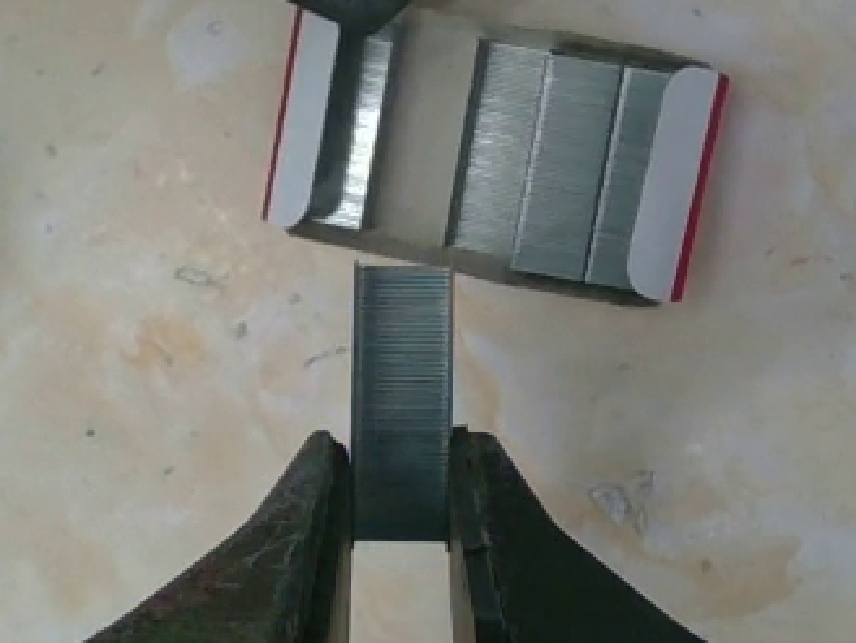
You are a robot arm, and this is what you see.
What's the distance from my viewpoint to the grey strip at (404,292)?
Roughly 5.7 in
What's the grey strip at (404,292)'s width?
Roughly 0.5 in
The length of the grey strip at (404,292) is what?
Roughly 1.4 in
